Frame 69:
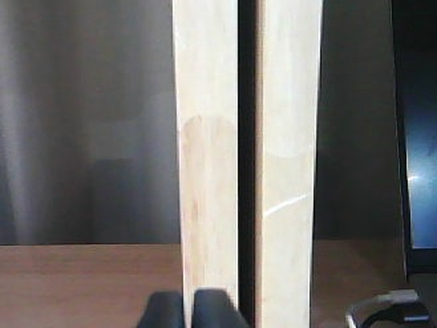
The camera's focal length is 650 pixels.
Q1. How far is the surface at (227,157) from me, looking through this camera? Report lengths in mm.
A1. 196

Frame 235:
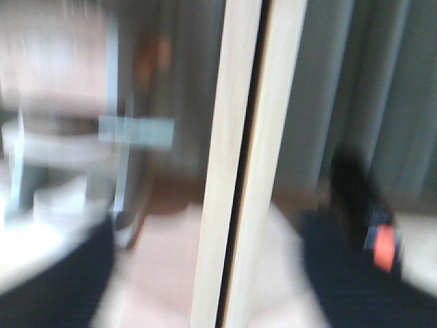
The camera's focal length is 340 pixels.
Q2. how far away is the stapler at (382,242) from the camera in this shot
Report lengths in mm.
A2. 307

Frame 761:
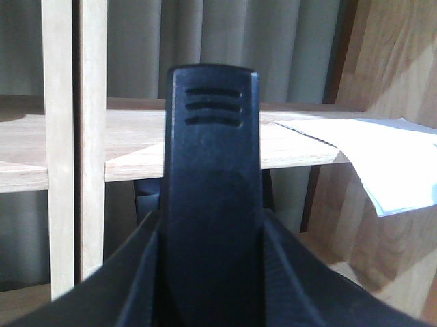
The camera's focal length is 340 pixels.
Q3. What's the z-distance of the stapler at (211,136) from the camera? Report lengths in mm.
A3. 102

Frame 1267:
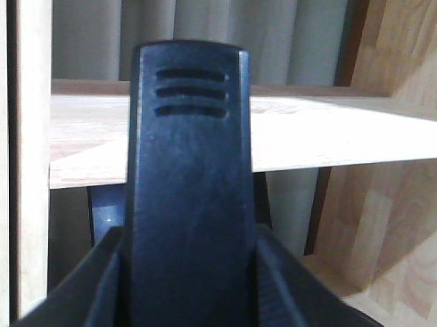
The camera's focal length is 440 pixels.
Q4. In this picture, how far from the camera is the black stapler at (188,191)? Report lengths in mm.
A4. 102

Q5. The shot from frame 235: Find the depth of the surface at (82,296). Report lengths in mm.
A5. 90

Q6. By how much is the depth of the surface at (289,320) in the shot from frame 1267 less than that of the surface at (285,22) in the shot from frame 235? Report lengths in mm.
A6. 73

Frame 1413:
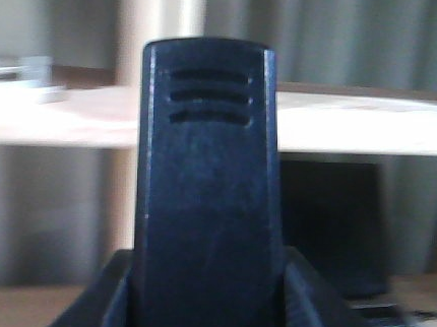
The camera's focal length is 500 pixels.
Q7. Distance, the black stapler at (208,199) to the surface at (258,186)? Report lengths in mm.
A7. 11

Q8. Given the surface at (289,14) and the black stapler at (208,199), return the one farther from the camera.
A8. surface at (289,14)

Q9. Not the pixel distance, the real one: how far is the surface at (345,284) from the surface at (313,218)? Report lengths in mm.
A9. 118

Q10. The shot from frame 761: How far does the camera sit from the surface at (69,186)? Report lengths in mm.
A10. 258

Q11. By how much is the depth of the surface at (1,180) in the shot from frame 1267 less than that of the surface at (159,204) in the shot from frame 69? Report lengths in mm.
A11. 360

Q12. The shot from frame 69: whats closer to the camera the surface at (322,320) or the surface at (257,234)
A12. surface at (257,234)

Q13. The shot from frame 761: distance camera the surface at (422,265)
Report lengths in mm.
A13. 622

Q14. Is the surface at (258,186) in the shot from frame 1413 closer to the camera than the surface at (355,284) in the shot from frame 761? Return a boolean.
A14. true

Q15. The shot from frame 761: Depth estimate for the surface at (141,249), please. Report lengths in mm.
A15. 90

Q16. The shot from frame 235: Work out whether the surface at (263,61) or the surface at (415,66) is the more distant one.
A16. surface at (415,66)

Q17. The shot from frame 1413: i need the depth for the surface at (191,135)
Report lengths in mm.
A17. 112

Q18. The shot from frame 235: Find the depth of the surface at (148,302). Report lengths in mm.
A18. 248

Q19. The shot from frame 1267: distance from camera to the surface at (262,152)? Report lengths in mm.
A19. 357

